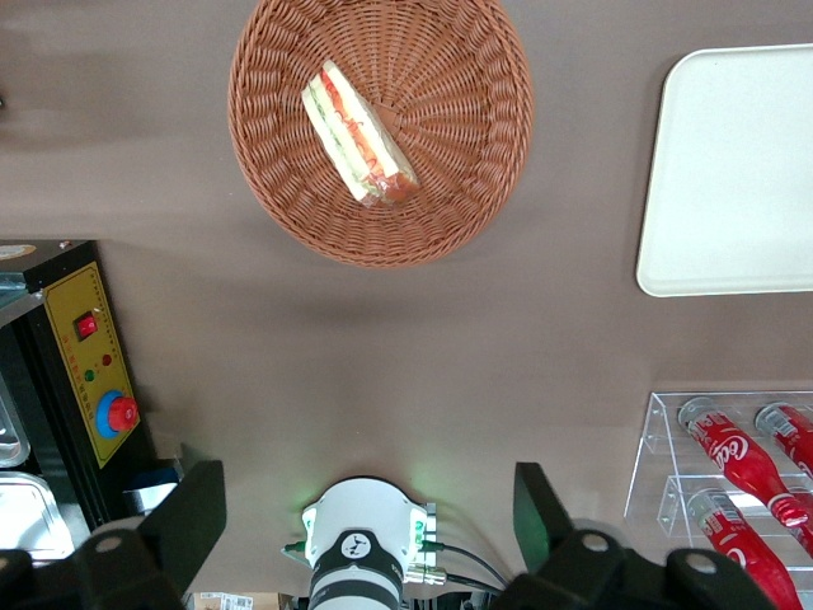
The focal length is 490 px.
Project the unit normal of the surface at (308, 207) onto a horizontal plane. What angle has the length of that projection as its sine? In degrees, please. 57
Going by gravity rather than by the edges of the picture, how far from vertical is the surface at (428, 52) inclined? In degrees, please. 87
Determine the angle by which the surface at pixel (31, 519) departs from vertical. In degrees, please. 88
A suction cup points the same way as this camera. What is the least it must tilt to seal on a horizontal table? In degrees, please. 24
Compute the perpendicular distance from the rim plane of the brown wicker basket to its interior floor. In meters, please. 0.04
